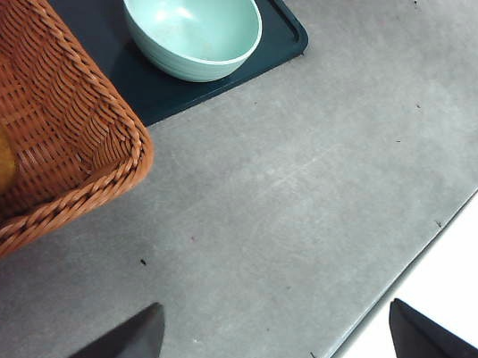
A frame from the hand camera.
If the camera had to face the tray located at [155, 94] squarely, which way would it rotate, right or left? left
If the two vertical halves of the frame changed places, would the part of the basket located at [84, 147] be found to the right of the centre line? yes
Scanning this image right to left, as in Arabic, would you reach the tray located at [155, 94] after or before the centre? after
